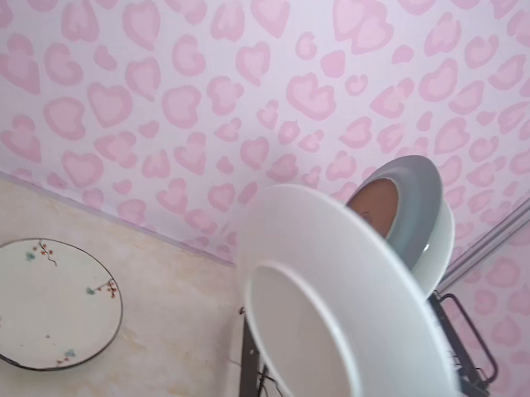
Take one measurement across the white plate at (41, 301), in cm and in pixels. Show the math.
Real size ≈ 18.8 cm
Opposite edges: (18, 366), (67, 244)
Apparent size = √((67 - 18)² + (366 - 244)²) = 131 px
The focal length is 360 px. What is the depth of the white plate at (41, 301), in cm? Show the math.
Distance from the camera = focal length × real size / apparent size = 360 × 18.8 / 131 = 51.7 cm
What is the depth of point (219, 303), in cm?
70.8
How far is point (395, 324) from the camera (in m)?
0.18
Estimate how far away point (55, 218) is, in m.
0.63
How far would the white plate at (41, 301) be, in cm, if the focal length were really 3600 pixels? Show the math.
Distance from the camera = focal length × real size / apparent size = 3600 × 18.8 / 131 = 516.6 cm
